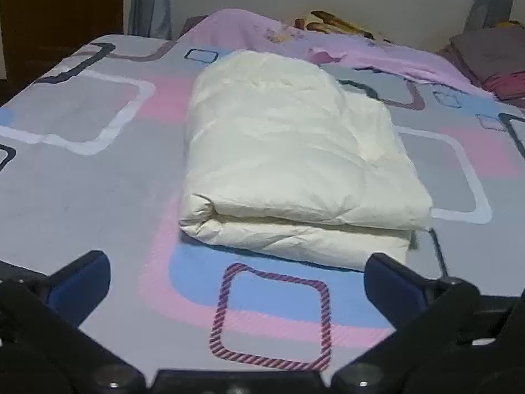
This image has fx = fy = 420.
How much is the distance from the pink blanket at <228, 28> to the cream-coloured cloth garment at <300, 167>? It comes to 106.3cm.
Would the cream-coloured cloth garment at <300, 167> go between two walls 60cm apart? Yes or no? yes
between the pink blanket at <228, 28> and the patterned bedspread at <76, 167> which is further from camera It's the pink blanket.
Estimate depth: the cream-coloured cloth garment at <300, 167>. The depth is 39.5cm.
